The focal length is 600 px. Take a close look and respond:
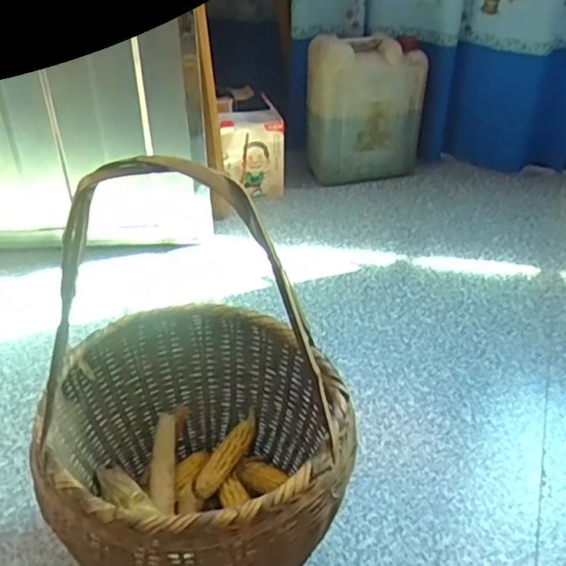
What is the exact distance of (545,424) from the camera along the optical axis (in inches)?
45.07

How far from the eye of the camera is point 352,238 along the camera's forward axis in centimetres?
165.3

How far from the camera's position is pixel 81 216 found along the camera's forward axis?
61.8 centimetres

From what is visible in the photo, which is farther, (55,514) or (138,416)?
(138,416)

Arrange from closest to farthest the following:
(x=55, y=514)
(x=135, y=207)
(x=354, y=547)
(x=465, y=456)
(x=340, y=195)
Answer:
(x=55, y=514)
(x=354, y=547)
(x=465, y=456)
(x=135, y=207)
(x=340, y=195)

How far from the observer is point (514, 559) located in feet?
3.01

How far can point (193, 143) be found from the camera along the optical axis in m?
1.44

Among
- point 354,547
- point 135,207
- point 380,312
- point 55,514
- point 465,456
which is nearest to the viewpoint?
point 55,514

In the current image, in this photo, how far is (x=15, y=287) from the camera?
4.681 feet

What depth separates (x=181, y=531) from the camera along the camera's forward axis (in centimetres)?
61.1

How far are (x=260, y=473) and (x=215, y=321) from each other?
0.25 m

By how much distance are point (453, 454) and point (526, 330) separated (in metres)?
0.41

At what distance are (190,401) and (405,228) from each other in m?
0.91

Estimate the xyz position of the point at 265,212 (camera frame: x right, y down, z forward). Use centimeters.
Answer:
(-5.0, -20.5, 176.3)

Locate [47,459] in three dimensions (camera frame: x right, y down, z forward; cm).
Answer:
(-26.5, 19.8, 68.0)

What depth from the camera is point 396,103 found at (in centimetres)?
174.3

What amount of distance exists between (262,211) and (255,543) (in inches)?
48.70

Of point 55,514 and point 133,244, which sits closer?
point 55,514

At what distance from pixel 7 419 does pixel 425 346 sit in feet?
2.79

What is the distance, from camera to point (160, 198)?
1567mm

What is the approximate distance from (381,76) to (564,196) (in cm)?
67.6

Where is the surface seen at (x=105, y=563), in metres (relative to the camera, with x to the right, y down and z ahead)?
(-0.191, 0.302, 0.650)

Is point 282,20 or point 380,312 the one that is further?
point 282,20
